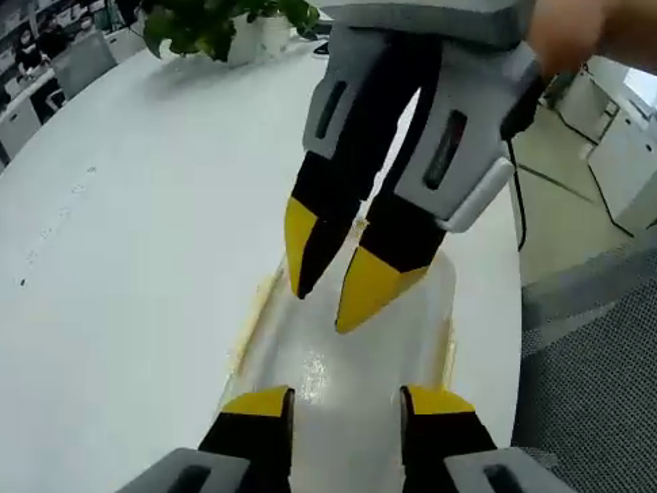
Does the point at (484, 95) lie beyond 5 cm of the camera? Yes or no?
Yes

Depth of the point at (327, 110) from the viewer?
11.3 cm

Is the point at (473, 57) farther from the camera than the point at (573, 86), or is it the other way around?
The point at (573, 86)

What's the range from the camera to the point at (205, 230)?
27.2 cm

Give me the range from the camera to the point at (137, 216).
28.2 cm

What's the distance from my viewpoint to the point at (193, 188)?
30.4 cm

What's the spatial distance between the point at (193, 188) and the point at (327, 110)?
24.7 cm

